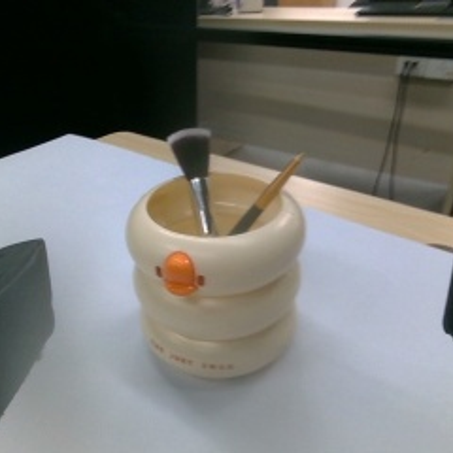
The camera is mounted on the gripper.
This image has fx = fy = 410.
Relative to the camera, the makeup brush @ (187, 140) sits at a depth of 25 cm.
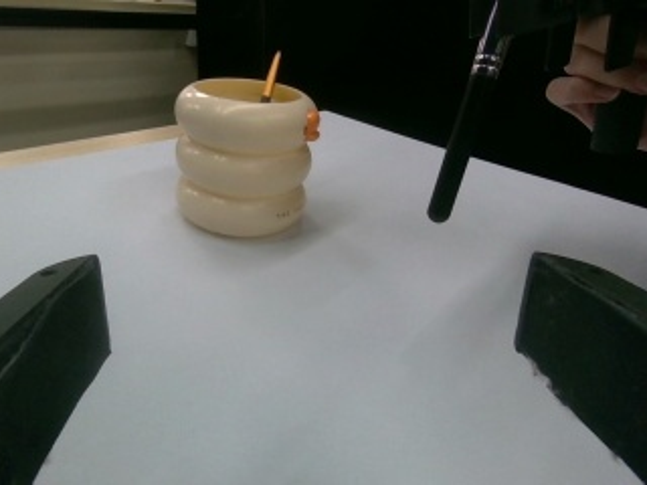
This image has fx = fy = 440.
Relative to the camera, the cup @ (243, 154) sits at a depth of 29 cm.
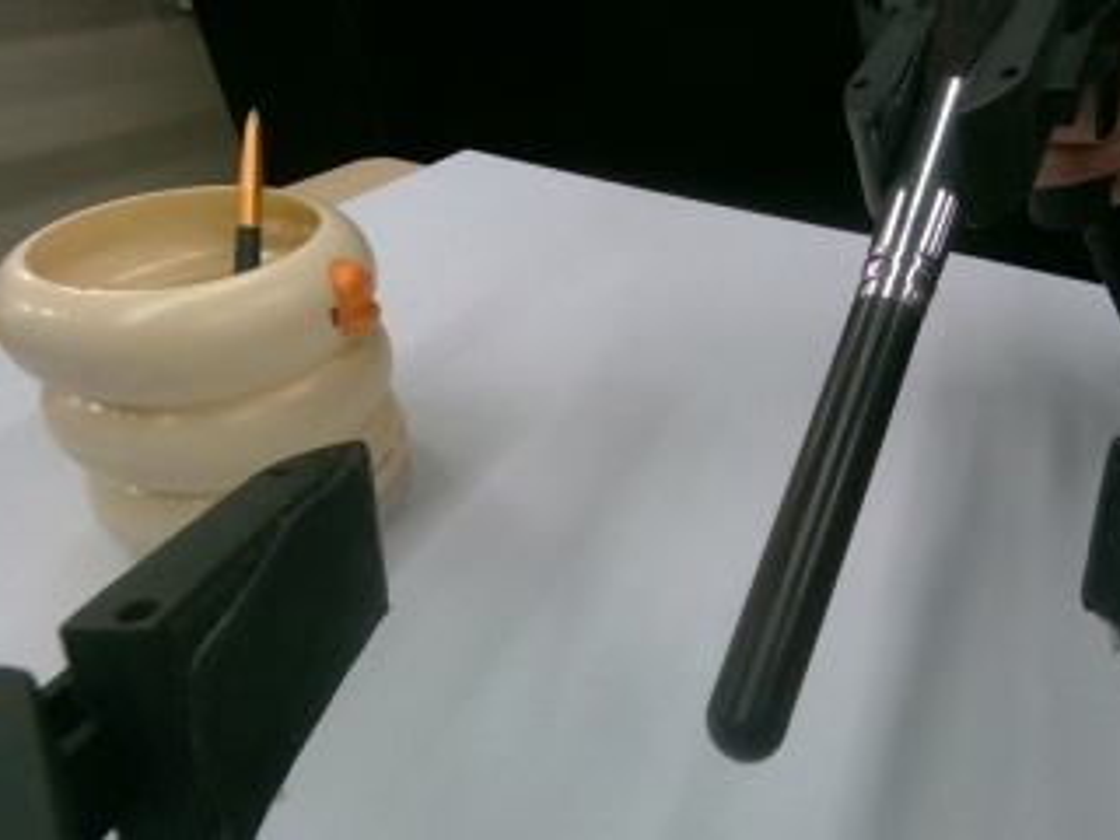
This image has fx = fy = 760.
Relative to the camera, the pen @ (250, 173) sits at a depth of 25 cm.
